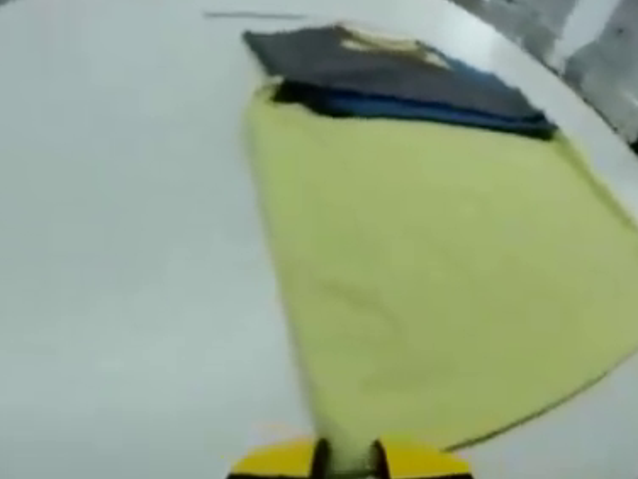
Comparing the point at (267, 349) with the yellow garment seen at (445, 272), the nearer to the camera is the point at (267, 349).
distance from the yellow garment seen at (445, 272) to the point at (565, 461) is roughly 11.7 cm
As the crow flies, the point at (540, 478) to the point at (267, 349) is 13.5 cm.
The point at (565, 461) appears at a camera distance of 11.7 cm.
